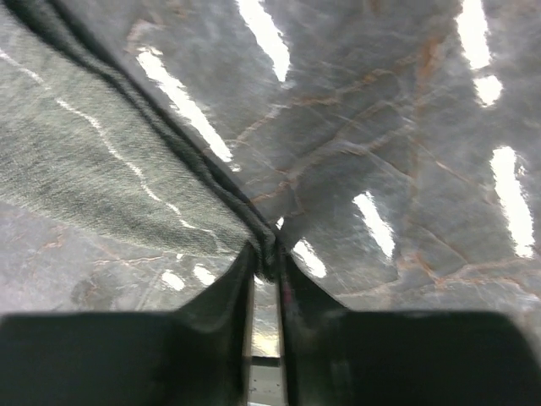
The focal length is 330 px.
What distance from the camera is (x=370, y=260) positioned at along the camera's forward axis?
0.138 metres

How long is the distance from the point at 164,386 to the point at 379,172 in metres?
0.085

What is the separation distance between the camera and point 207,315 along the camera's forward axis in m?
0.073

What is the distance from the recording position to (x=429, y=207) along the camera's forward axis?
109 millimetres

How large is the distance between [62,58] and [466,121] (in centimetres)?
11.8

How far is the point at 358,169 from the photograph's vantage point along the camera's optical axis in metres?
0.105

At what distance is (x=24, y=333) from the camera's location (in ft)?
0.108

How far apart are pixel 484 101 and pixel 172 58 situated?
0.083m

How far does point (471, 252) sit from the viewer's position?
0.119m

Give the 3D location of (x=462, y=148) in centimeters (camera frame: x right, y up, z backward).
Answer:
(5.3, 1.5, -9.0)

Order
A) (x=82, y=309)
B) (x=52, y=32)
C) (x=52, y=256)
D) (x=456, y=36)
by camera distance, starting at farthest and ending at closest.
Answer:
1. (x=82, y=309)
2. (x=52, y=256)
3. (x=52, y=32)
4. (x=456, y=36)

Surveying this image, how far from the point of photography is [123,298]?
0.844 ft

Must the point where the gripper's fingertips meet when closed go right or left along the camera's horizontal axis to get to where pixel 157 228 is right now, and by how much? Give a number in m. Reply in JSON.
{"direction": "left", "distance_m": 0.049}

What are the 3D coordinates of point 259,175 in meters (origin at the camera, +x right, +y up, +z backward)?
(-0.003, 0.010, -0.119)

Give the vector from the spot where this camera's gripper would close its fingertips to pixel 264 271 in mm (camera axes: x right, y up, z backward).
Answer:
(0, -10, -3)

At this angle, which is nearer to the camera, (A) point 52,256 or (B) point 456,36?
(B) point 456,36

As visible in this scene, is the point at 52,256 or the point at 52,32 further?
the point at 52,256

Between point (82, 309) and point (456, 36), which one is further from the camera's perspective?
point (82, 309)

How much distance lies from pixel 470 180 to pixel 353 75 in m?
0.048

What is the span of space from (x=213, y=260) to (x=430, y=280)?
0.104 meters

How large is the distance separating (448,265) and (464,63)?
80 mm

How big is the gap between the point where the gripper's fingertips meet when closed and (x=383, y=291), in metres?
0.058

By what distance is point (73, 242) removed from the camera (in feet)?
0.675

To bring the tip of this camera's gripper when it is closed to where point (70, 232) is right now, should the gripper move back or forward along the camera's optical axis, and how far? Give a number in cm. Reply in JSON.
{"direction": "forward", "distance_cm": 4.8}

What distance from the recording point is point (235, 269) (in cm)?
11.0

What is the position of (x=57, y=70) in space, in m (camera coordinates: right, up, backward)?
(-0.067, 0.042, -0.104)

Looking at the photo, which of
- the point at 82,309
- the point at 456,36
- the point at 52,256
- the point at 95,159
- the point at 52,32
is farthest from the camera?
the point at 82,309
